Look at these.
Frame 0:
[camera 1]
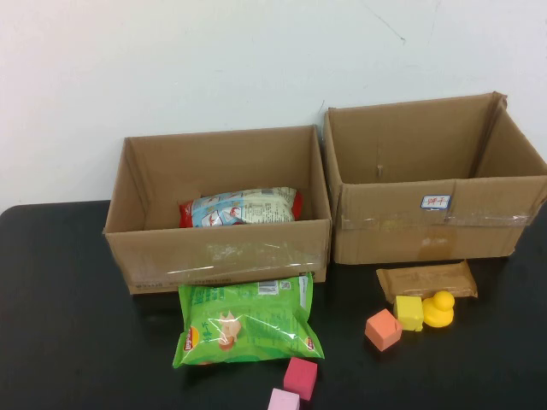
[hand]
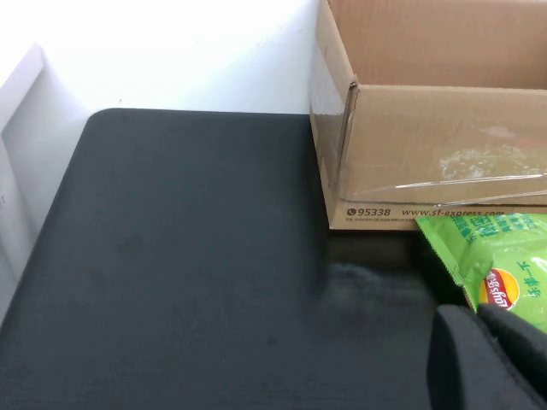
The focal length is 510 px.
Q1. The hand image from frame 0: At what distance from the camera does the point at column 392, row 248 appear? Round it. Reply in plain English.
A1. The camera depth at the point at column 392, row 248 is 19 inches.

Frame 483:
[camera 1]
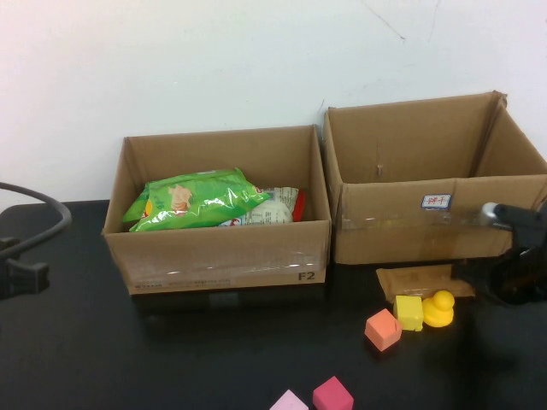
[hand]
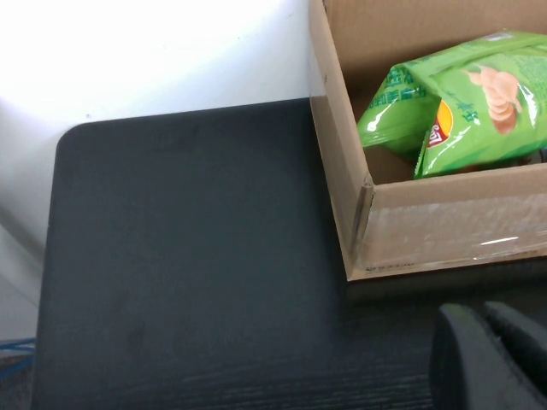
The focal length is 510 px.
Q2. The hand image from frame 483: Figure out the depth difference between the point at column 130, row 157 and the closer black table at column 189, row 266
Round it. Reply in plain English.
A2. Compared with the black table at column 189, row 266, the point at column 130, row 157 is farther from the lens by 3 inches.

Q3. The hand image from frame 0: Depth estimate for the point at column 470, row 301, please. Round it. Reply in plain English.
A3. The point at column 470, row 301 has a depth from the camera of 15 inches.

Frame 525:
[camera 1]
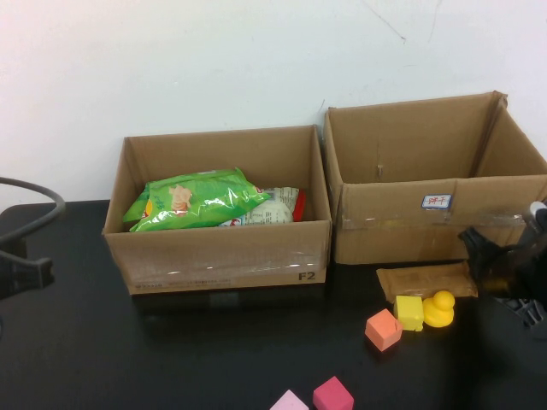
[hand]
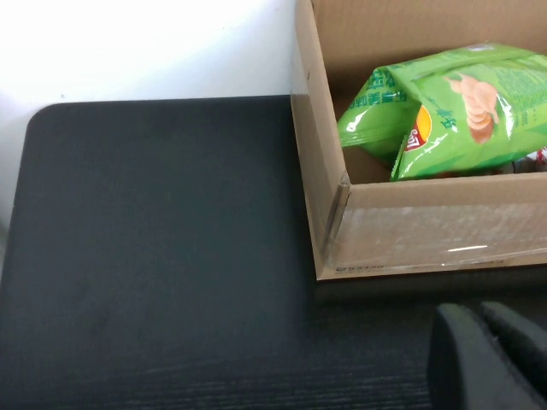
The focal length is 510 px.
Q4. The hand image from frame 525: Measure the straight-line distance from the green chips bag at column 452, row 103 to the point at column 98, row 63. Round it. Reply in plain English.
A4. The green chips bag at column 452, row 103 and the point at column 98, row 63 sit about 13 inches from each other.

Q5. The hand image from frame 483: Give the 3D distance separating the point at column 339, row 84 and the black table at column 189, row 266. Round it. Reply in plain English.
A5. The estimated distance from the black table at column 189, row 266 to the point at column 339, row 84 is 8 inches.

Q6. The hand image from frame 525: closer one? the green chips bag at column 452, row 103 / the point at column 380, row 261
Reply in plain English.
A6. Between the green chips bag at column 452, row 103 and the point at column 380, row 261, the one that comes first in depth is the green chips bag at column 452, row 103.

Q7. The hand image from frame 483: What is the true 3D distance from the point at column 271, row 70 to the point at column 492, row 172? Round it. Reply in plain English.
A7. From the point at column 271, row 70 to the point at column 492, row 172 it is 11 inches.

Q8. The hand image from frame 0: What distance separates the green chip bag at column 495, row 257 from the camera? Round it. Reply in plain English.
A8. The range from the camera to the green chip bag at column 495, row 257 is 16 inches.

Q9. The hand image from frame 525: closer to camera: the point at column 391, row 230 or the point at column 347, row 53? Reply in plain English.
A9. For the point at column 391, row 230 versus the point at column 347, row 53, closer to the camera is the point at column 391, row 230.

